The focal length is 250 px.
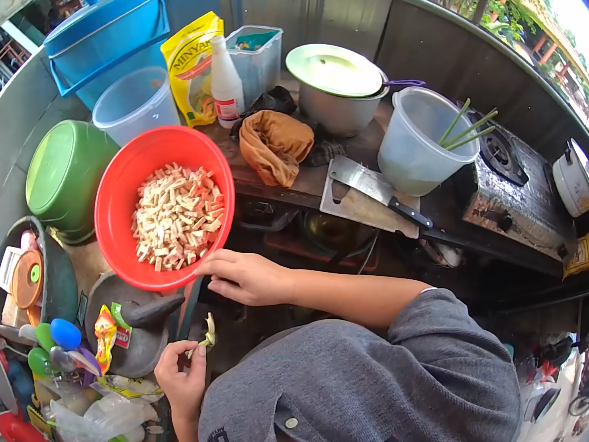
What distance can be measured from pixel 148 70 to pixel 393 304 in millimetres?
745

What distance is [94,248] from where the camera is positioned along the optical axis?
1.621 ft

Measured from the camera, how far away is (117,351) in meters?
0.38

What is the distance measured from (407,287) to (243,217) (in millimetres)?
825

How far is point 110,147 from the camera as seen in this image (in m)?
0.50

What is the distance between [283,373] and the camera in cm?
23.2

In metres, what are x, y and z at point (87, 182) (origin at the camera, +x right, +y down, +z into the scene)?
(-0.492, -0.098, 0.427)

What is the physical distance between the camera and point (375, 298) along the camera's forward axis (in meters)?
0.30

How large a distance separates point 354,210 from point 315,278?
0.789ft

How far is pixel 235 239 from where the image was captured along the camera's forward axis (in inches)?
48.92

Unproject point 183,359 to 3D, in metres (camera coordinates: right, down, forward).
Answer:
(-0.151, 0.191, 0.273)

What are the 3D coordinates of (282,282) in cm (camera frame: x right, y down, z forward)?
(-1.6, 8.1, 31.6)

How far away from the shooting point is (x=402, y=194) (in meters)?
0.53

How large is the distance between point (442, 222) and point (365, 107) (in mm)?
341

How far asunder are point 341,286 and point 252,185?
1.004 feet

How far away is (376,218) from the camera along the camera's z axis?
0.52 metres

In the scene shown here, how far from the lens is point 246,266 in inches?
12.26

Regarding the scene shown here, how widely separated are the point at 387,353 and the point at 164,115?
58.5 cm
